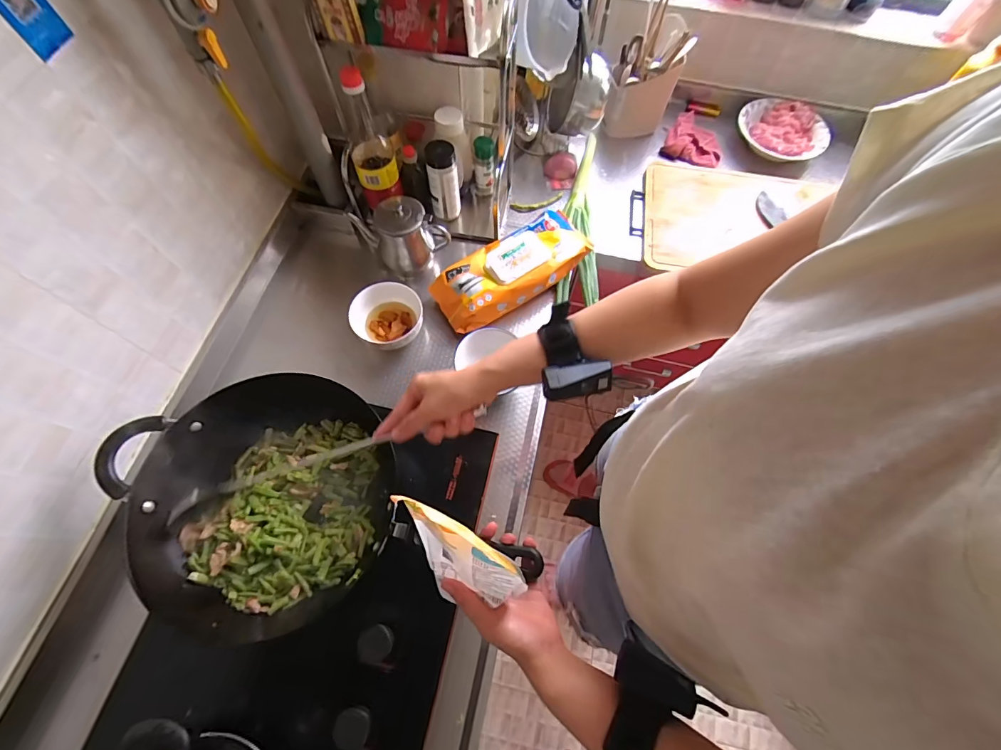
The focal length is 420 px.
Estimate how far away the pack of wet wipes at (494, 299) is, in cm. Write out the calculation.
Endpoints: (441, 312), (578, 232)
Real span ~ 30.0 cm
Span in the image = sqrt((578 - 441)**2 + (312 - 232)**2) = 159 px
Depth = focal length * real span / span in the image = 420 * 30.0 / 159 = 79.2 cm
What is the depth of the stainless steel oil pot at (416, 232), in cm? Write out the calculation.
Endpoints: (375, 209), (430, 263)
Real span ~ 14.8 cm
Span in the image = sqrt((430 - 375)**2 + (263 - 209)**2) = 77 px
Depth = focal length * real span / span in the image = 420 * 14.8 / 77 = 80.7 cm
